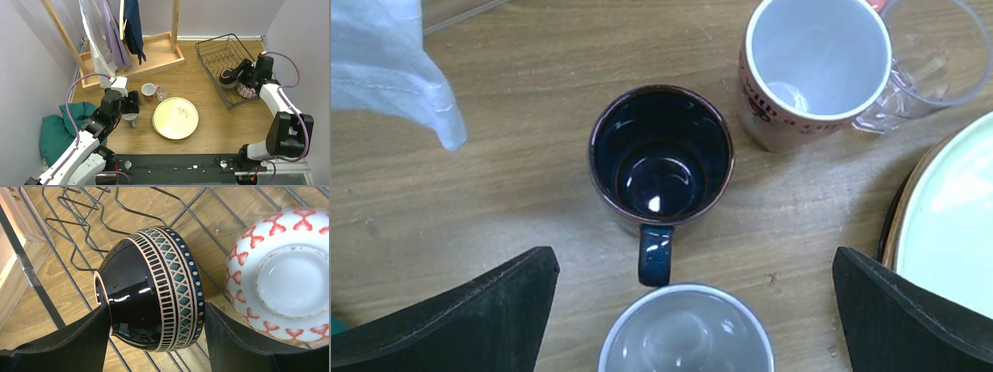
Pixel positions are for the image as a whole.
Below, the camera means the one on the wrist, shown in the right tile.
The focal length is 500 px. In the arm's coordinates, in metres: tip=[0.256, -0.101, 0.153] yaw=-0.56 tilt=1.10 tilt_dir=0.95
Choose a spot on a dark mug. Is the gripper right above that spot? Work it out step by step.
Dark mug: pixel (662, 153)
Going straight down, the gripper lands at: (676, 283)
Offset right in the image ≈ -0.009 m
Offset up in the image ≈ 0.071 m
Image right, in the arm's axes = (cos(yaw), sin(yaw)) = (cos(-0.56), sin(-0.56)) = (0.847, -0.531)
Image up, in the arm's axes = (-sin(yaw), cos(yaw)) = (0.531, 0.847)
Move = offset right · image right + offset up · image up = -0.009 · (0.847, -0.531) + 0.071 · (0.531, 0.847) = (0.030, 0.065) m
Goal = tip + move = (0.256, -0.101) + (0.030, 0.065) = (0.286, -0.036) m
Length of the move = √(0.030² + 0.065²) = 0.072 m
Lined up (within 0.02 m)? 0.072 ≥ 0.02, so no
